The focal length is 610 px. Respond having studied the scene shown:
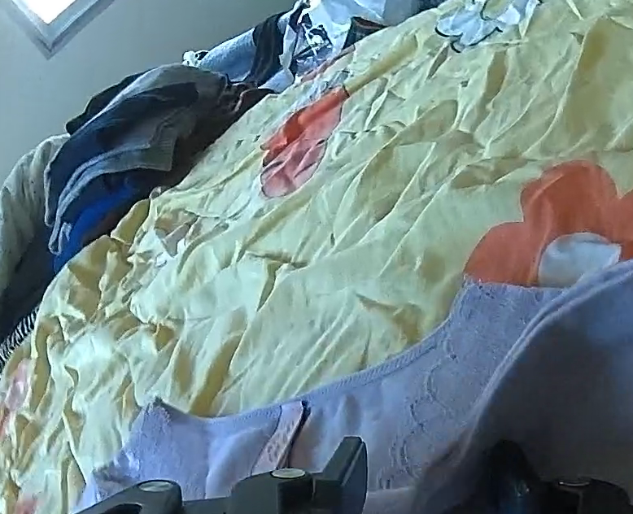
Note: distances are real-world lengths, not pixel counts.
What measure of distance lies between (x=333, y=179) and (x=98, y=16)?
1.936m

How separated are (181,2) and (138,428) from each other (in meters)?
2.062

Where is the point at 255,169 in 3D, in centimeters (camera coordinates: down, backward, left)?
(-7.5, -51.6, 5.4)

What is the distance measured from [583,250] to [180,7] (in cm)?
215.2

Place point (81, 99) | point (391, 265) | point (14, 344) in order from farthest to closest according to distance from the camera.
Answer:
1. point (81, 99)
2. point (14, 344)
3. point (391, 265)

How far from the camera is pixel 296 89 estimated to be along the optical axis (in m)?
0.625

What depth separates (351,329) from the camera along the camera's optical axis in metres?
0.266

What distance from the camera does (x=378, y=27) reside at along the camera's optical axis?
636 millimetres

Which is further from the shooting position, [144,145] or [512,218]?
[144,145]

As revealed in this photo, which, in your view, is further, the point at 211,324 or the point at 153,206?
the point at 153,206

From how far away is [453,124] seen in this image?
0.339m

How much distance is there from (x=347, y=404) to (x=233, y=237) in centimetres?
20.8

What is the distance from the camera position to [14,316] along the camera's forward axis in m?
0.951

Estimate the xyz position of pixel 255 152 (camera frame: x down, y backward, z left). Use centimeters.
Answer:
(-9.4, -53.9, 5.7)

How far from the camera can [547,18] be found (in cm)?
35.9

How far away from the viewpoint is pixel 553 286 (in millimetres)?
196

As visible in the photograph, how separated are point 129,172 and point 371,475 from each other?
1.800 ft

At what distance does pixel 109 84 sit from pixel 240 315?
190.2 cm

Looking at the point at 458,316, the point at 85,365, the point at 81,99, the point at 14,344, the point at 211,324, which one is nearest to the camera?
the point at 458,316

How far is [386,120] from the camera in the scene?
0.412m

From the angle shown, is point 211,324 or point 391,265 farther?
point 211,324

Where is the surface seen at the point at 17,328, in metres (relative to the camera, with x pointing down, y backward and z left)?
(0.107, -0.918, 0.503)

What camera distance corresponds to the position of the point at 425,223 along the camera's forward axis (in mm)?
273
